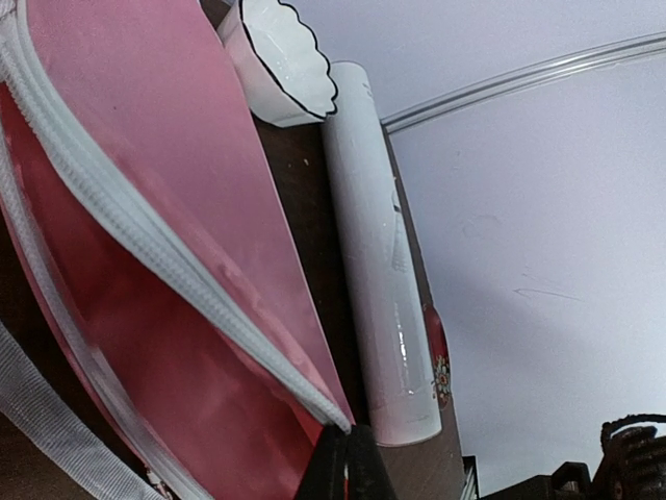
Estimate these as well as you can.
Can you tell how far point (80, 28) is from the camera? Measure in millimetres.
About 117 mm
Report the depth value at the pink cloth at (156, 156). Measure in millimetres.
About 159 mm
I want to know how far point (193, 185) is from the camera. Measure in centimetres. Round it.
About 18 cm
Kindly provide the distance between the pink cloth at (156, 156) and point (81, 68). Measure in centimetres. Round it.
About 6 cm
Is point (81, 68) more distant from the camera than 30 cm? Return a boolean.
False
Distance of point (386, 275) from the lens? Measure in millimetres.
About 300 mm
